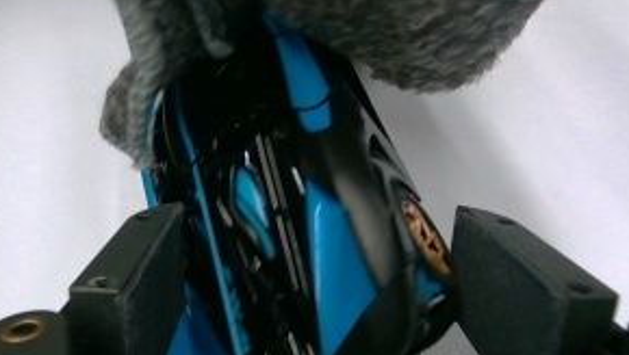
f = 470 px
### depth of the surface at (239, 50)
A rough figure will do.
4 in

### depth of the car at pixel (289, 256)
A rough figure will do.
3 in

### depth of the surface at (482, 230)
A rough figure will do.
3 in

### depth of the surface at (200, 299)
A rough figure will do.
3 in

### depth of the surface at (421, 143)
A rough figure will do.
6 in

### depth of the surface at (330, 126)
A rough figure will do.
3 in

